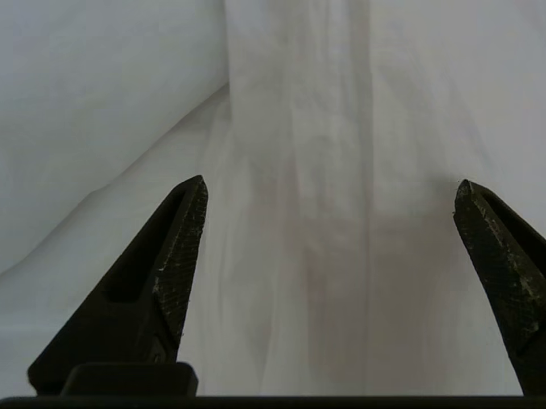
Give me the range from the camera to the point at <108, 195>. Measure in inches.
approx. 11.1 in
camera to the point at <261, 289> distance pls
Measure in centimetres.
approx. 25.5 cm
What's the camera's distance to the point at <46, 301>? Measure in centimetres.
approx. 26.4 cm
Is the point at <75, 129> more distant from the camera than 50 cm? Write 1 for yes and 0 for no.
0
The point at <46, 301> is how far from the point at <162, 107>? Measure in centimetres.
approx. 15.5 cm
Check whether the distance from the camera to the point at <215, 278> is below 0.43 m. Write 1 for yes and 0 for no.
1
